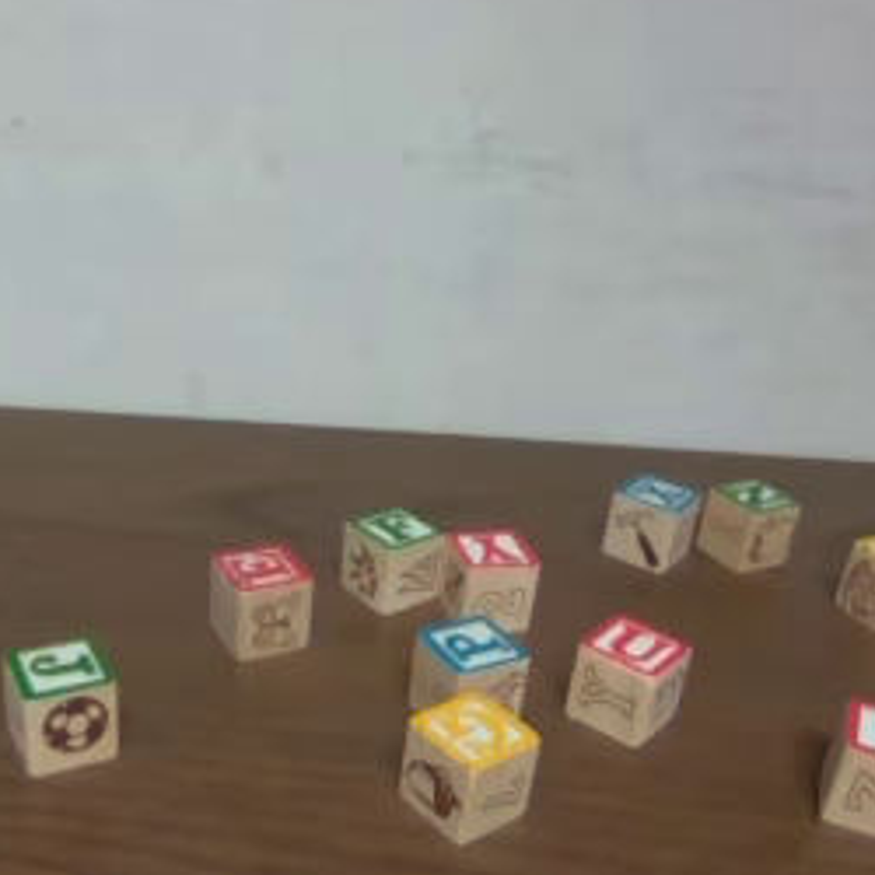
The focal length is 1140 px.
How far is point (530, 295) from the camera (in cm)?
58.5
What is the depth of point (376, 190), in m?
0.560
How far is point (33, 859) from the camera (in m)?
0.334
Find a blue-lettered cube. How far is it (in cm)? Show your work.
Pixel: (474, 659)
Edges: (415, 662), (530, 665)
Size in the image = √((530 - 415)² + (665 - 662)²) = 115 px
Physical size ≈ 3.9 cm
Depth = focal length · physical size / size in the image = 1140 · 3.9 / 115 = 38.7 cm
